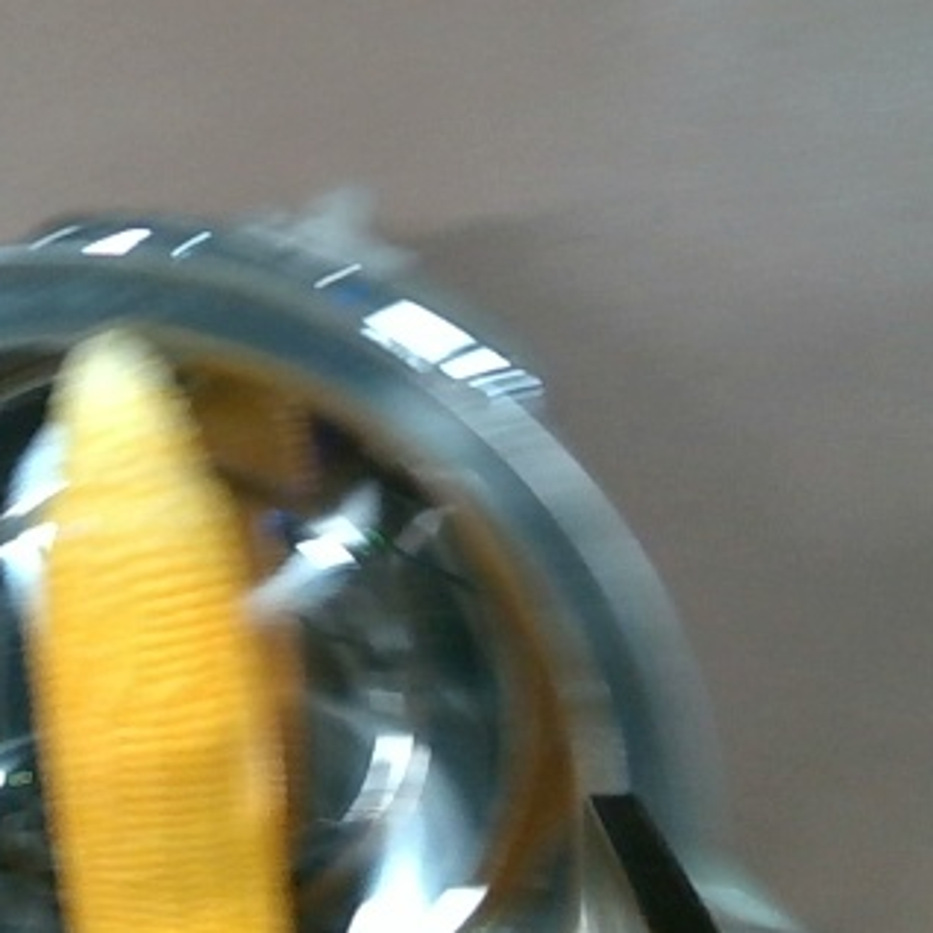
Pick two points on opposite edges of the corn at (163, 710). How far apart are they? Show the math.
Physical span ≈ 4.3 cm
Edge pixels: (38, 726), (279, 697)
Span in pixels = √((279 − 38)² + (726 − 697)²) = 243 px
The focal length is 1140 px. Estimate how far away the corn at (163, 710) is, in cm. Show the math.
Depth = focal length × physical span ÷ span in pixels = 1140 × 4.3 ÷ 243 = 20.2 cm
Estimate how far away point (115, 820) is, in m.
0.199
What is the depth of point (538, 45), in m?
0.331
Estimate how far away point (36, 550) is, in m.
0.233
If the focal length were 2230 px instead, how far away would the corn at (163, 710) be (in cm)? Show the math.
Depth = focal length × physical span ÷ span in pixels = 2230 × 4.3 ÷ 243 = 39.5 cm
